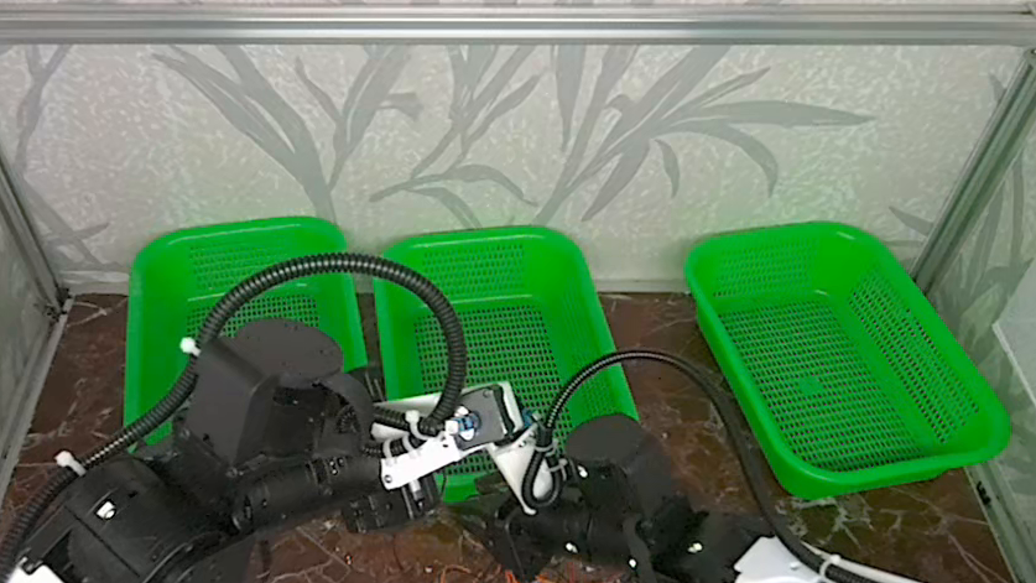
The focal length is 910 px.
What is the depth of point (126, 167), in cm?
112.5
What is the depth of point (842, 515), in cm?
101.9
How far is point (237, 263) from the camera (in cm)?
121.1
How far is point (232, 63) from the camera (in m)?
1.024
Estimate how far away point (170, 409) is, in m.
0.477
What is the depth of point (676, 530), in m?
0.671
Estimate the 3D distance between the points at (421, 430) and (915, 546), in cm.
74.2
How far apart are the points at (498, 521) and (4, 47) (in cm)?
76.0
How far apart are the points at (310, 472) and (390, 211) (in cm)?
72.1
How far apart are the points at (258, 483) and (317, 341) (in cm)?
8.3
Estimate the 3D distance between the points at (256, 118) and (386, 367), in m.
0.336
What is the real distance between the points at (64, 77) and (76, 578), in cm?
78.3
